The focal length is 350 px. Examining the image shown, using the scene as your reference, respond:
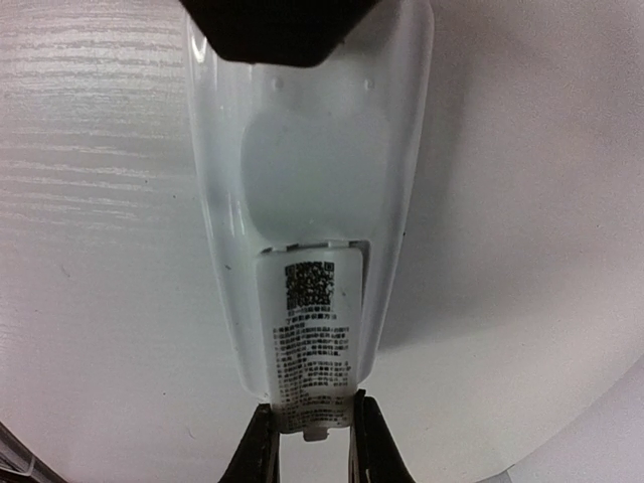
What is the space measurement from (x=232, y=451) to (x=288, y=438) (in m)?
0.040

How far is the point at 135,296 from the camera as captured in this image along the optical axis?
0.104 m

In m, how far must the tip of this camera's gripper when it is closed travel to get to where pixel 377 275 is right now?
0.050

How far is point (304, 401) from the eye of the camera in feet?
0.286

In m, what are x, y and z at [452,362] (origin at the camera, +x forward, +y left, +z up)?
(0.164, -0.072, -0.063)

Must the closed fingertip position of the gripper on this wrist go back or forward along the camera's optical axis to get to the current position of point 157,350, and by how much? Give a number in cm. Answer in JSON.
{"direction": "forward", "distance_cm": 2.8}

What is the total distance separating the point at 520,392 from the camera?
8.89 inches

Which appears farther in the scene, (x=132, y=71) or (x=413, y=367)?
(x=413, y=367)

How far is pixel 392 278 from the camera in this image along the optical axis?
0.116 meters

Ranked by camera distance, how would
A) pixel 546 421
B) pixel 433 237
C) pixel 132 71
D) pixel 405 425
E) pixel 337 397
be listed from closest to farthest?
pixel 132 71
pixel 337 397
pixel 433 237
pixel 405 425
pixel 546 421

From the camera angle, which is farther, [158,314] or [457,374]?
[457,374]

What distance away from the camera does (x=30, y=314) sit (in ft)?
0.332

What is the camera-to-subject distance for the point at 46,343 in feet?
0.366

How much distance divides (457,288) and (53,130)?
144mm

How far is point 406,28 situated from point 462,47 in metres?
0.019

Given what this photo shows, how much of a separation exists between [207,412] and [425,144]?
0.511ft

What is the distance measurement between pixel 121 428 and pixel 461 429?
0.255m

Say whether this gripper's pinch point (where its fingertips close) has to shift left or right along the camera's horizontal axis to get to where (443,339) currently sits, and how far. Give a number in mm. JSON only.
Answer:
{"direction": "right", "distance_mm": 60}

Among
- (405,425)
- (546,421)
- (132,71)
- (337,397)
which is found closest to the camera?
(132,71)

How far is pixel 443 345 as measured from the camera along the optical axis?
15.1cm

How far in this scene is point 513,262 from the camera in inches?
4.93

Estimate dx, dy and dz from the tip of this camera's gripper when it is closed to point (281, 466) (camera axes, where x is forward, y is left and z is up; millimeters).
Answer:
(129, 25, -116)

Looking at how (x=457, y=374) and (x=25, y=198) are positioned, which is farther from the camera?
(x=457, y=374)

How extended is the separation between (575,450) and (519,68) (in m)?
0.675

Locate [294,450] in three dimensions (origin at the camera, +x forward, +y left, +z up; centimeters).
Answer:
(20.3, 1.4, -13.9)

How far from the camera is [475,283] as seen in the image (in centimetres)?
12.8

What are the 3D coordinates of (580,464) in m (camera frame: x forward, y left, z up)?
(0.396, -0.469, -0.393)
